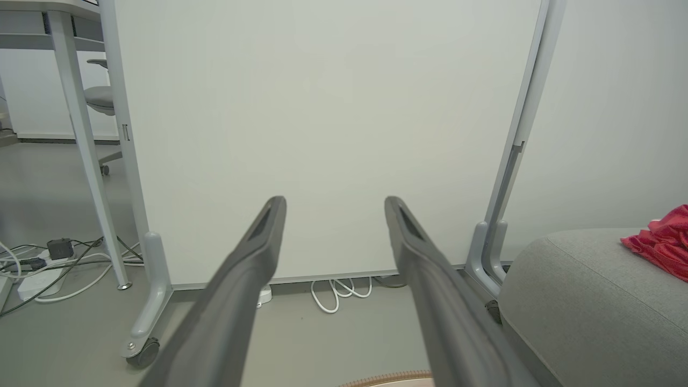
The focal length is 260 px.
Seen from the camera, which is farther off, pixel column 338, row 356 or pixel column 520, row 151? Answer: Pixel column 520, row 151.
What's the range from the camera to pixel column 163, row 316 (cm)? No need to be exact. Answer: 72 cm.
How far does the camera sit from pixel column 580, row 370 (cm)? No need to be exact. Answer: 44 cm.
